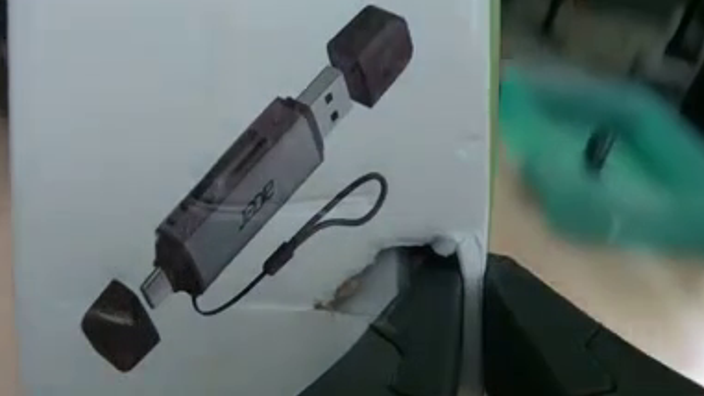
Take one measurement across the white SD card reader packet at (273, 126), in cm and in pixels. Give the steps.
True span ≈ 8.2 cm
Edges: (11, 129), (488, 125)
Apparent span = √((488 - 11)² + (129 - 125)²) = 477 px
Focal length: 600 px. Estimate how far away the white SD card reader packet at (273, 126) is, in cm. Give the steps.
Distance = focal length × true span / apparent span = 600 × 8.2 / 477 = 10.3 cm
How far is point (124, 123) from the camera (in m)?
0.10
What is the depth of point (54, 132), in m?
0.10
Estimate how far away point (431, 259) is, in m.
0.10
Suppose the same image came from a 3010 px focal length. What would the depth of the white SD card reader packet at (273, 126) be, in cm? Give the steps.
Distance = focal length × true span / apparent span = 3010 × 8.2 / 477 = 51.7 cm
